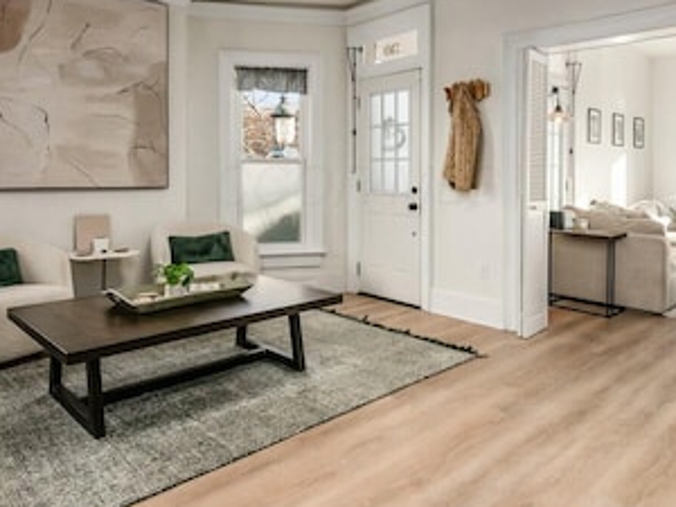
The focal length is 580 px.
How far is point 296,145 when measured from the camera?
5.56 metres

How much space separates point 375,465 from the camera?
255 centimetres

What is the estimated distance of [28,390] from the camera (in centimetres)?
327

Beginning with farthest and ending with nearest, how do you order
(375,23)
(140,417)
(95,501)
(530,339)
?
(375,23)
(530,339)
(140,417)
(95,501)

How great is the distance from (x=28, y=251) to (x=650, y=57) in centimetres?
829

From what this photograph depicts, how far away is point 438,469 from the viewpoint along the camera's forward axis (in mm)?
2504

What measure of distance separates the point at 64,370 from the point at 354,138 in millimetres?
3224

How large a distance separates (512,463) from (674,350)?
2.08 metres

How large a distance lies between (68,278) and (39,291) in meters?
0.28

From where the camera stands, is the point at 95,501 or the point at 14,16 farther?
the point at 14,16

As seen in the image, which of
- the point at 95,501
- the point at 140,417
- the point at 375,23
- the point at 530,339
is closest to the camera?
the point at 95,501

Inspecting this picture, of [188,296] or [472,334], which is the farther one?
[472,334]

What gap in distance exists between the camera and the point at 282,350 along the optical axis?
3.90 metres

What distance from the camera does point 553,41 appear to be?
3.88 m

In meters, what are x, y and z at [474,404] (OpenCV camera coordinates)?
(0.71, 0.75, 3.11)

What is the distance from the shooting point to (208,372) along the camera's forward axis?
3371 mm

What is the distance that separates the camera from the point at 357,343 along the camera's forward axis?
4.07 meters

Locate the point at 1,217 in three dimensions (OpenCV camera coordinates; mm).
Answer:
(-2375, -285, 4218)

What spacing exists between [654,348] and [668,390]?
0.82m

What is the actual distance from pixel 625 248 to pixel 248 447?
148 inches

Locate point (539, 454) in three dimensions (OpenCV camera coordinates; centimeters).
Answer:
(87, 84, 261)

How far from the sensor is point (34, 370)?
3.57 meters

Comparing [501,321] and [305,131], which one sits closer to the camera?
[501,321]
